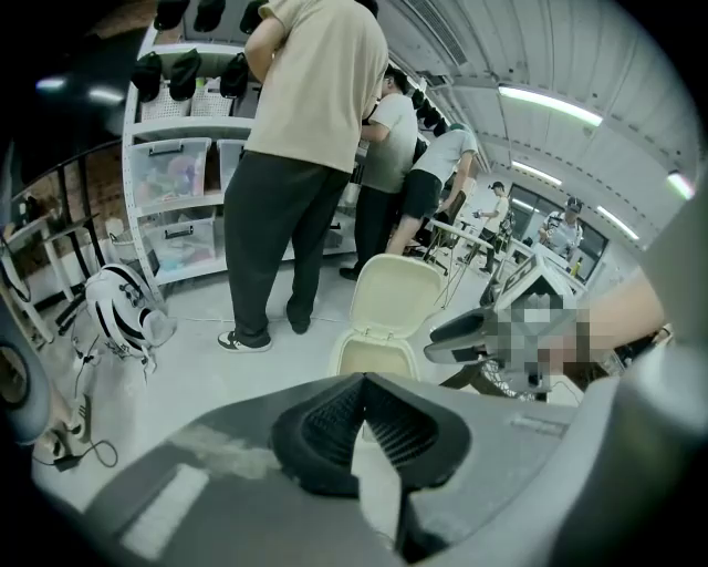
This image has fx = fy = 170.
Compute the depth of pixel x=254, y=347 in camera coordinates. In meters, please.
0.688 meters
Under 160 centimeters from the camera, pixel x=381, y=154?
Yes
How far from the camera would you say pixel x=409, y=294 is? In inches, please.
14.9 inches
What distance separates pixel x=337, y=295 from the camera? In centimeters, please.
122.3 centimeters
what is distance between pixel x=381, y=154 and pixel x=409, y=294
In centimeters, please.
99.6 centimeters
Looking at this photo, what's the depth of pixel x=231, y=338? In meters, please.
0.671 meters
